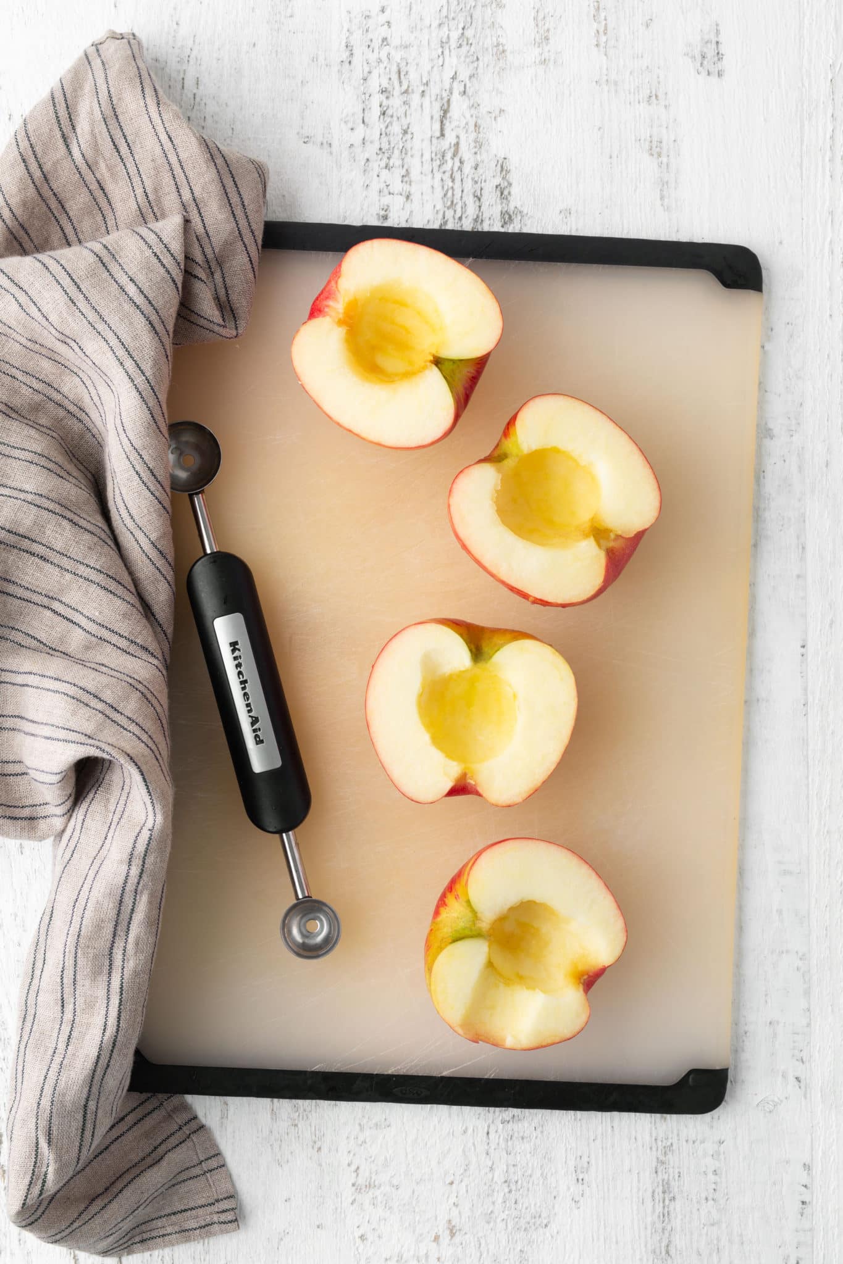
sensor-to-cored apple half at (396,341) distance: 535 millimetres
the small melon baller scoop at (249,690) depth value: 524 millimetres
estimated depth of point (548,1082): 549 millimetres
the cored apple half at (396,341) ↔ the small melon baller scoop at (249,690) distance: 150 millimetres
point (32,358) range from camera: 526 millimetres
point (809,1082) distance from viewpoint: 561 millimetres
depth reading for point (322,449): 553 millimetres
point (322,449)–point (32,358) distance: 119 millimetres
